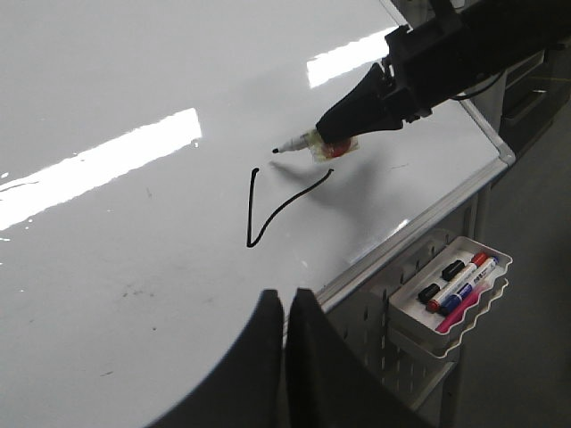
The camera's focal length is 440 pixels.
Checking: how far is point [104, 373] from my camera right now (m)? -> 0.310 m
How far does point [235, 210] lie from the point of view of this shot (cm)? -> 40.3 cm
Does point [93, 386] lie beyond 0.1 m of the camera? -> yes
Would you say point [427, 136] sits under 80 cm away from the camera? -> yes
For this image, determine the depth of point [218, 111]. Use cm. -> 44.0 cm
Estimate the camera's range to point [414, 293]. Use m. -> 0.606 m
